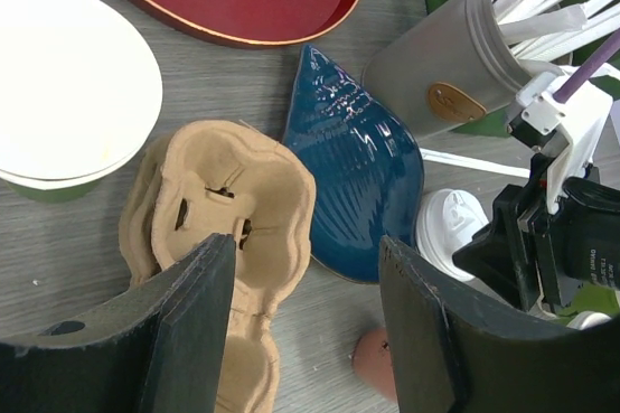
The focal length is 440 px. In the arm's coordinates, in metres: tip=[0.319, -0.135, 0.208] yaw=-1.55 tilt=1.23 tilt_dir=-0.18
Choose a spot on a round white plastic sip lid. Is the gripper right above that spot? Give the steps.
Round white plastic sip lid: at (59, 84)
Where the gripper would land: (173, 286)
Gap right in the image ≈ -0.084 m
Gap up in the image ≈ 0.069 m
Image right, in the arm's axes = (cos(yaw), sin(yaw)) = (cos(-1.55), sin(-1.55)) = (0.021, -1.000)
Image up, in the arm's axes = (-sin(yaw), cos(yaw)) = (1.000, 0.021)
Move = gap right × image right + gap up × image up = -0.084 × (0.021, -1.000) + 0.069 × (1.000, 0.021) = (0.067, 0.085) m
Goal = tip + move = (0.319, -0.135) + (0.067, 0.085) = (0.386, -0.050) m
Distance to move = √(0.067² + 0.085²) = 0.108 m
Lined up (within 0.02 m)? 0.108 ≥ 0.02, so no
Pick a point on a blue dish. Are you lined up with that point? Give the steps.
Blue dish: at (357, 149)
Where the gripper would land: (173, 286)
Gap right in the image ≈ 0.147 m
Gap up in the image ≈ 0.125 m
Image right, in the arm's axes = (cos(yaw), sin(yaw)) = (cos(-1.55), sin(-1.55)) = (0.021, -1.000)
Image up, in the arm's axes = (-sin(yaw), cos(yaw)) = (1.000, 0.021)
Move = gap right × image right + gap up × image up = 0.147 × (0.021, -1.000) + 0.125 × (1.000, 0.021) = (0.128, -0.144) m
Goal = tip + move = (0.319, -0.135) + (0.128, -0.144) = (0.447, -0.279) m
Distance to move = √(0.128² + (-0.144)²) = 0.193 m
Lined up (within 0.02 m)? 0.193 ≥ 0.02, so no
